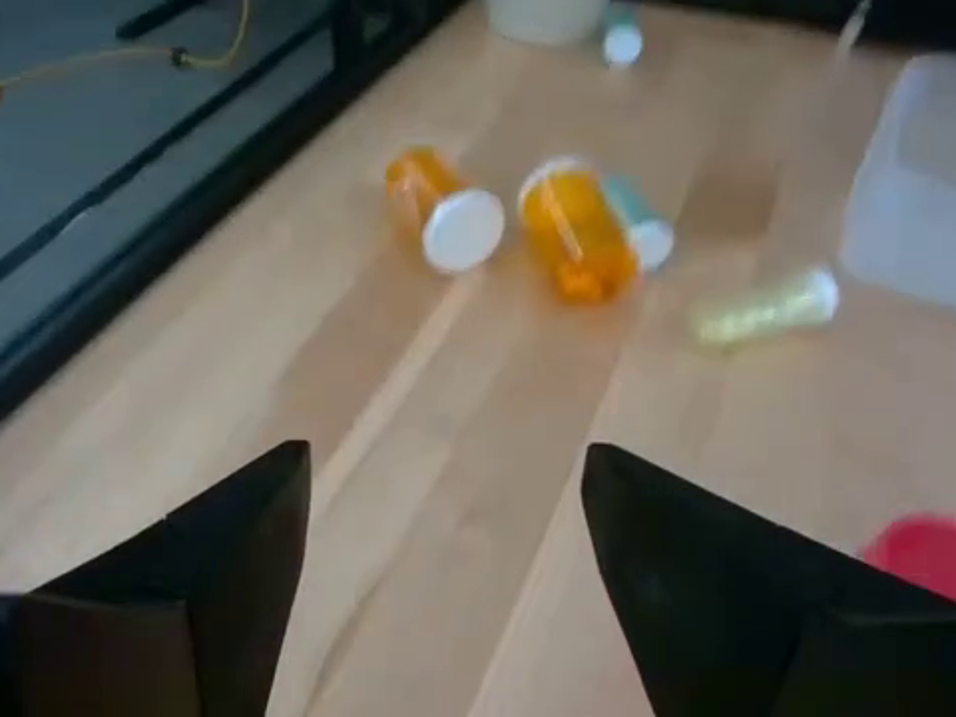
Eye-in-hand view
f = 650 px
**Can I get the width of the translucent orange medicine bottle near [582, 249]? (Unit: mm)**
44 mm

**The translucent orange medicine bottle near [582, 249] is how far from the camera? (Unit: mm)**
321 mm

**Next: overall length of the translucent orange medicine bottle near [582, 249]. (Unit: mm)**
79 mm

